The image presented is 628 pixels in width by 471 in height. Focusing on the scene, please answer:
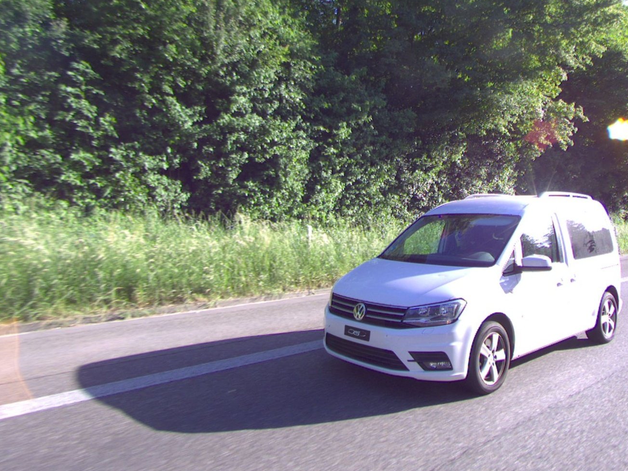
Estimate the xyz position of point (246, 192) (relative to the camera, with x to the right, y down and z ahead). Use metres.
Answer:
(-1.79, -1.11, 12.81)

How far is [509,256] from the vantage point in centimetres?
463

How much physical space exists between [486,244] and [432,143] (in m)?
12.2

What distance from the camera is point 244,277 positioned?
880cm

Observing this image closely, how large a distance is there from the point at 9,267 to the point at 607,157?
31.9 metres

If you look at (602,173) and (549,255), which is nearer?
(549,255)

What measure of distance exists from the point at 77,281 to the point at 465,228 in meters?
5.57

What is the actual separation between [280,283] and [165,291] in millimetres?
2236

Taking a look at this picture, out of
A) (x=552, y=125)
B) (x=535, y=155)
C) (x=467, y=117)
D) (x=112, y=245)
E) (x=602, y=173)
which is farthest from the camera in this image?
(x=602, y=173)

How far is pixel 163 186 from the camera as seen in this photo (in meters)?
11.9

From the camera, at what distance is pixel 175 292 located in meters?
8.04

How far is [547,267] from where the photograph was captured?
4.65m

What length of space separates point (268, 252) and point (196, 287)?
67.6 inches

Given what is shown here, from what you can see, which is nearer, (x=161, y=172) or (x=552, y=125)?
(x=161, y=172)

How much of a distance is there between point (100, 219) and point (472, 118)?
1674 centimetres

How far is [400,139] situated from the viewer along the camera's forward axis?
16.3m

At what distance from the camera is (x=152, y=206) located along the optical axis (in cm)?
1157

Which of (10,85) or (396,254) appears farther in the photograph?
(10,85)

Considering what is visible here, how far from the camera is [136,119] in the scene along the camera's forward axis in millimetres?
11466

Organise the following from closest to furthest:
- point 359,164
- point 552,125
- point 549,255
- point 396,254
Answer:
point 549,255 < point 396,254 < point 359,164 < point 552,125

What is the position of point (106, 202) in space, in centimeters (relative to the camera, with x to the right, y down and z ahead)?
(-467, -73, 1102)

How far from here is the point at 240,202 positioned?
12.8 m

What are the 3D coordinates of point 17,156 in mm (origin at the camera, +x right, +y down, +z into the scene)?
(-6117, -1581, 10097)
